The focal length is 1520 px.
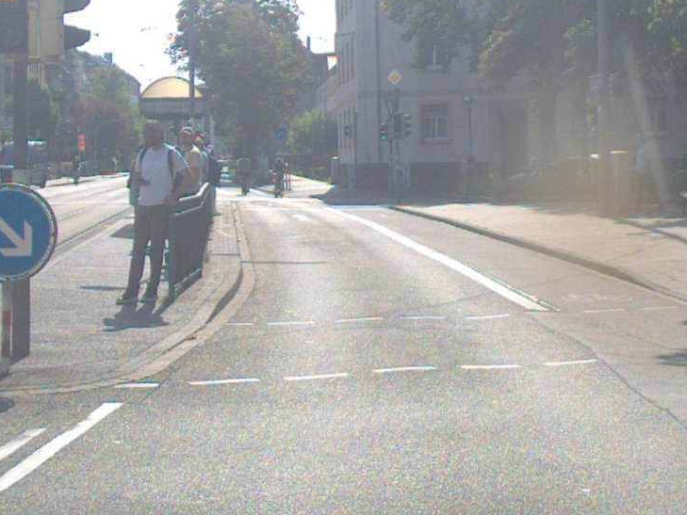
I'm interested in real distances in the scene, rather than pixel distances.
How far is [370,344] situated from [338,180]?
61066 millimetres

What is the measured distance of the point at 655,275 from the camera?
63.4 ft

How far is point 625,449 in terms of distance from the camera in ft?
26.2

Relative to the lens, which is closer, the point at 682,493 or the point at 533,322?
the point at 682,493

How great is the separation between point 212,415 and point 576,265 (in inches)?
522

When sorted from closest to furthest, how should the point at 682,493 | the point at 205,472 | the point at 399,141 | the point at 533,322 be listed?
the point at 682,493
the point at 205,472
the point at 533,322
the point at 399,141

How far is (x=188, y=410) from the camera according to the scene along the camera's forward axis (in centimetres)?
959

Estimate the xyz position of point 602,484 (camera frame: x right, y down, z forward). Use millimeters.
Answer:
(1226, 1021, 7220)

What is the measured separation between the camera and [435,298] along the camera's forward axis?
1721 cm

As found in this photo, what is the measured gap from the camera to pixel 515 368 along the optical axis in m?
11.3

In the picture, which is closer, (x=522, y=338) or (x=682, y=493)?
(x=682, y=493)

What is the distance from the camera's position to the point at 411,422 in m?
8.85

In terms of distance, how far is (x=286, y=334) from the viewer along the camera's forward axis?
13.6 m

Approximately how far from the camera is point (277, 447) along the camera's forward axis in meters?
8.21

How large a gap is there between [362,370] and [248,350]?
159 cm

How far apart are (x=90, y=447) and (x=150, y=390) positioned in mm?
2171

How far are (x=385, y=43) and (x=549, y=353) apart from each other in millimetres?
55299

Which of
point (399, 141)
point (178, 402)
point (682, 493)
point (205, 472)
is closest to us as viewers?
point (682, 493)

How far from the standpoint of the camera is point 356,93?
67.3m

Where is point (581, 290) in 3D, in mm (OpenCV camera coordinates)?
(2867, 378, 18270)

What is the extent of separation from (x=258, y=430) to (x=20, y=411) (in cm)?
172

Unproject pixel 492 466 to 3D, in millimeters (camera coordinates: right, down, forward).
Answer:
(744, 988, 7619)

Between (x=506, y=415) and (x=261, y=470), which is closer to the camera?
(x=261, y=470)
